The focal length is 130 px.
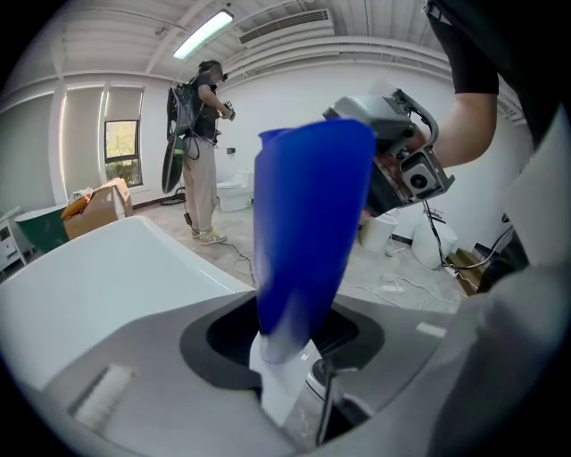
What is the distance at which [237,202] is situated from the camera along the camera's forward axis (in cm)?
222.1

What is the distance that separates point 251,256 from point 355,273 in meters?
0.938

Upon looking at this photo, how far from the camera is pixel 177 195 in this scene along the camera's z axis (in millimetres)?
2579

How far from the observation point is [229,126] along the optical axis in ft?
7.770

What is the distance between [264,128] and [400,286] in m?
2.912

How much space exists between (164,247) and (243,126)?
2.901 meters

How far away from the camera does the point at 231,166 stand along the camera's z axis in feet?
8.920

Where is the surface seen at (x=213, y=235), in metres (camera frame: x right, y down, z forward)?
(-0.721, 0.092, 1.306)

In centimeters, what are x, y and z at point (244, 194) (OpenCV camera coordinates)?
(-67.3, -57.0, 228.7)

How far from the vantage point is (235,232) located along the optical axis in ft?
5.062

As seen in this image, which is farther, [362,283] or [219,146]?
[219,146]

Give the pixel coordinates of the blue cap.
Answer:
(308, 224)

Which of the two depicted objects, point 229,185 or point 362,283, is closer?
point 362,283

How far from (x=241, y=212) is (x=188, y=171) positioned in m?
1.197

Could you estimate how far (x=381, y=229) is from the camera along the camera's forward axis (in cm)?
123.1

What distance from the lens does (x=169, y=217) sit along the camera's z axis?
1.747 metres

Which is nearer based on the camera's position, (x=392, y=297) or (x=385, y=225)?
(x=392, y=297)

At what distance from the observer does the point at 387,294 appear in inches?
32.51
